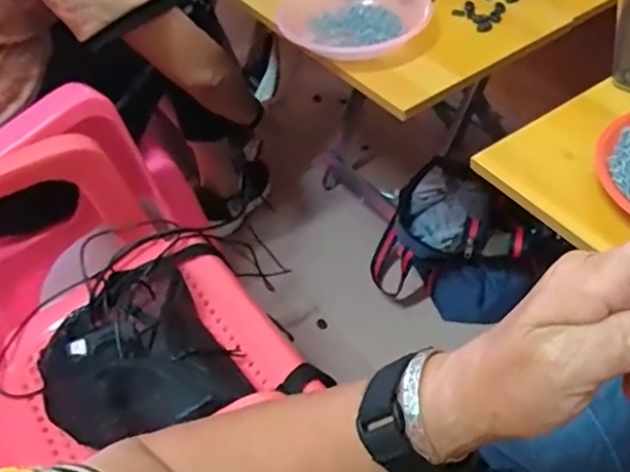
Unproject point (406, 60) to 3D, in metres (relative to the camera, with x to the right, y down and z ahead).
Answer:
(0.118, -0.226, 0.764)

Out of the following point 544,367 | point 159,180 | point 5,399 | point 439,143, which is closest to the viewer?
point 544,367

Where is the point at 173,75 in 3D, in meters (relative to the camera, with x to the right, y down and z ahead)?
(-0.197, -0.231, 0.917)

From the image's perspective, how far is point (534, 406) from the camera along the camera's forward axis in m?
0.227

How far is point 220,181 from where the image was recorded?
121.1cm

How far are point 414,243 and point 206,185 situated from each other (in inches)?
16.98

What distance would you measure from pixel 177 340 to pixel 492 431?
1.605ft

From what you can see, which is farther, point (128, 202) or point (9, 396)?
point (128, 202)

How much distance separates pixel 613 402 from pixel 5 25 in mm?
765

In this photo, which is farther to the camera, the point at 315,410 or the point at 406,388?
the point at 315,410

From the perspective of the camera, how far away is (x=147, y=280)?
0.799 metres

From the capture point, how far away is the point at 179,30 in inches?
33.08

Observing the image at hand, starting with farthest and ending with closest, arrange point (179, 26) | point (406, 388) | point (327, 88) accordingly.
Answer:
point (327, 88)
point (179, 26)
point (406, 388)

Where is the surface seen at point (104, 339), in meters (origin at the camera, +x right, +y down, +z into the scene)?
(-0.229, 0.115, 0.728)

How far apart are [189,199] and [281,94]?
92.6 centimetres

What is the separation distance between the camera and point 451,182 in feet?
3.309

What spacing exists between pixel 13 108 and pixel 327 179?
0.675 meters

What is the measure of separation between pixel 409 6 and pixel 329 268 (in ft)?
1.852

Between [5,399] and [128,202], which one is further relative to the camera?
[128,202]

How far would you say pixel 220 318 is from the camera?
0.770 m

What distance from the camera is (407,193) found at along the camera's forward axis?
41.37 inches

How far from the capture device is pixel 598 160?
54.4 centimetres

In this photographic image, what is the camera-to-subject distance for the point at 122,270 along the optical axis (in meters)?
0.815
